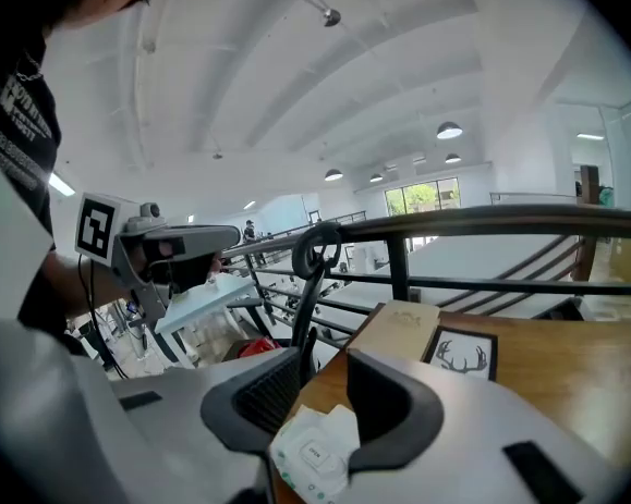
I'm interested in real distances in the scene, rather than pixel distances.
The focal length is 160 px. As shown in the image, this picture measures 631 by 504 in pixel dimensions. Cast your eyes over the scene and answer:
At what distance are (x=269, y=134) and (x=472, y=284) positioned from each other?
4.900 m

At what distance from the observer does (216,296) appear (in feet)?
3.634

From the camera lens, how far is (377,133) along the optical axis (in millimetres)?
4205

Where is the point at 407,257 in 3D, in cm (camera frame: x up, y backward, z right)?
(-1.5, -51.8, 31.4)

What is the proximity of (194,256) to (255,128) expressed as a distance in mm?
4606

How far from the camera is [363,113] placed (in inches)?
133.44

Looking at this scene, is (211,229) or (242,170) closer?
(211,229)

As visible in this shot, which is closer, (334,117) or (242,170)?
(334,117)

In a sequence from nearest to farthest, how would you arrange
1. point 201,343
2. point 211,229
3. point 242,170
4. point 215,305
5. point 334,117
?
point 211,229, point 215,305, point 201,343, point 334,117, point 242,170

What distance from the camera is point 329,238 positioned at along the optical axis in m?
0.502

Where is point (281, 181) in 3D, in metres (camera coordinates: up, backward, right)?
(2.213, -4.954, -1.060)

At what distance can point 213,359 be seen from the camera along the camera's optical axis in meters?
1.419

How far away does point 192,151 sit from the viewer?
3.163 meters

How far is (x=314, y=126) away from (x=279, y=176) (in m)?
1.782

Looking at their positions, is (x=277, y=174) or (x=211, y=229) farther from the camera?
(x=277, y=174)

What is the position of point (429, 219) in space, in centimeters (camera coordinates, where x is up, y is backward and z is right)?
(10.1, -41.7, 33.1)

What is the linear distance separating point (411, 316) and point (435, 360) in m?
0.131

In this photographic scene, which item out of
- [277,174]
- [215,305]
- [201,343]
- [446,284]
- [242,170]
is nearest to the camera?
[446,284]

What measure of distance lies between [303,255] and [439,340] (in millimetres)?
398

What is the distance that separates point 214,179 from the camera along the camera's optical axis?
3.806 meters

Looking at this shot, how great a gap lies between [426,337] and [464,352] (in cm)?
9.3

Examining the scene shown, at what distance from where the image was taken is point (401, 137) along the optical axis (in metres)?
4.365

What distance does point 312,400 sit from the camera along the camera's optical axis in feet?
0.858
